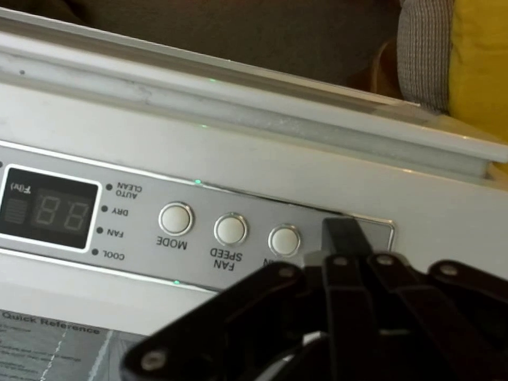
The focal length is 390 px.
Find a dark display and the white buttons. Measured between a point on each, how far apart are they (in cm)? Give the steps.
Dark display: at (46, 207), depth: about 17.9 cm
White buttons: at (230, 229), depth: about 18.5 cm
Difference in the image plane: about 8.4 cm
Depth difference = 18.5 - 17.9 = 0.6 cm
Straight-line distance = sqrt(difference in the image plane^2 + depth difference^2) = sqrt(8.4^2 + 0.6^2) = 8.4 cm
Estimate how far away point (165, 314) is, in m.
0.185
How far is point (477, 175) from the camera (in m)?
0.200
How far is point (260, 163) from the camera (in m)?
0.183
